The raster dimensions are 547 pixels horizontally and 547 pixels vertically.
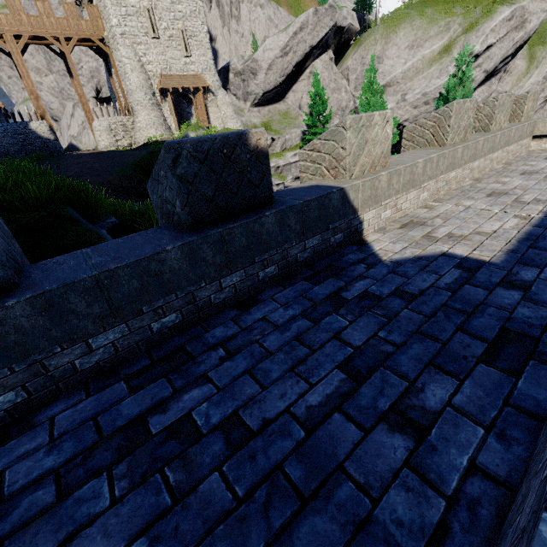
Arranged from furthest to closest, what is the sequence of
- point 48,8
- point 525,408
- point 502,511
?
1. point 48,8
2. point 525,408
3. point 502,511

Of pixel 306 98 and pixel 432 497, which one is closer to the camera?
pixel 432 497

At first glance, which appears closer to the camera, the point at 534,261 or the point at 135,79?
the point at 534,261

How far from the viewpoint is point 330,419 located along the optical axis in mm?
2148

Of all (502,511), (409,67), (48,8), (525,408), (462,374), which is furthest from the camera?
(409,67)

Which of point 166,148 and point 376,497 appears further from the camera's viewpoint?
point 166,148

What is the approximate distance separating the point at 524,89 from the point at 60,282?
2431 inches

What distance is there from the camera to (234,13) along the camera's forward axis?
1966 inches

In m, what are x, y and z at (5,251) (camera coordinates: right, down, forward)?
(-2.51, -0.20, 2.56)

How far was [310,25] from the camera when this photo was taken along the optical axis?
35500 mm

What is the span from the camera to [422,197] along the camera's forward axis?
245 inches

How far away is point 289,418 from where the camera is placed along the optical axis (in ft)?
7.18

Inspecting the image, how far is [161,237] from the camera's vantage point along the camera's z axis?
324 centimetres

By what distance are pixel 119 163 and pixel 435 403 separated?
24.9m

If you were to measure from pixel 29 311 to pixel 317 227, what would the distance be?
11.6 ft

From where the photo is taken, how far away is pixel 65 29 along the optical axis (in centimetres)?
2550

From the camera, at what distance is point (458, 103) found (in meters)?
6.48

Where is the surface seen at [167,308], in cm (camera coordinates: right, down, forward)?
(-121, 39, 311)

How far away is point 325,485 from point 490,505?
0.94m

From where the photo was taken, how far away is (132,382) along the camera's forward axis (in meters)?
2.73

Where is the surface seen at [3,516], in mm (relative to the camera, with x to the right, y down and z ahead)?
(-1790, 1614, 1815)

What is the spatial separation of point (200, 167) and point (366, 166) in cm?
325

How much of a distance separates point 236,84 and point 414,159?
43.2m
